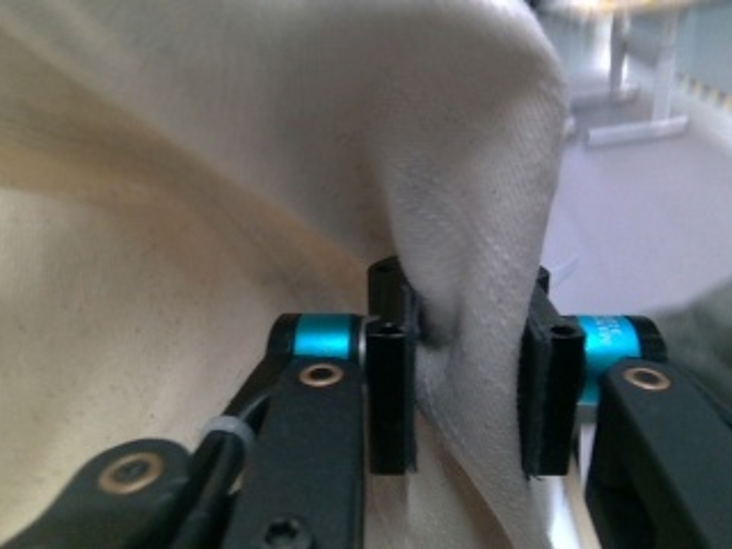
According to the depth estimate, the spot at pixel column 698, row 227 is 1.7 m from the camera.
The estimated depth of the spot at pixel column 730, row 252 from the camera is 1.5 m.
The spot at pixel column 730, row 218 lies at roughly 1.7 m from the camera.
